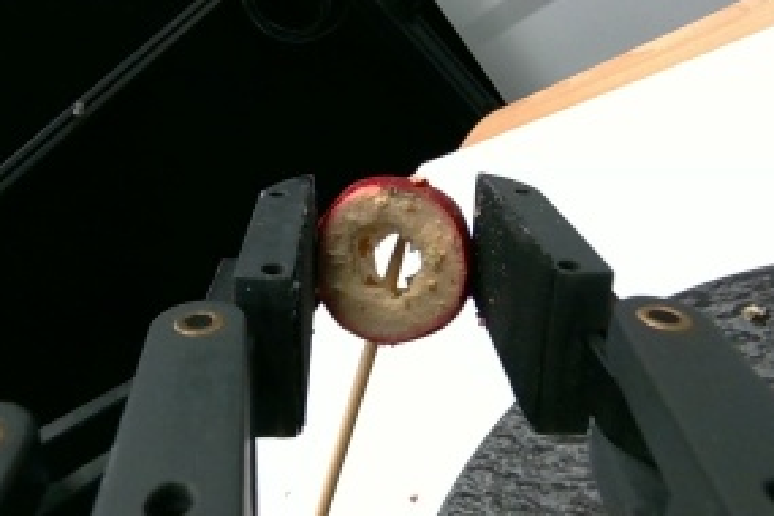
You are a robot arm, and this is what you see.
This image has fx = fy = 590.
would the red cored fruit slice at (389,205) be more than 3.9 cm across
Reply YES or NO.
NO
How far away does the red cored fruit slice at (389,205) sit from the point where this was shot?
I'd say 9.0 cm.
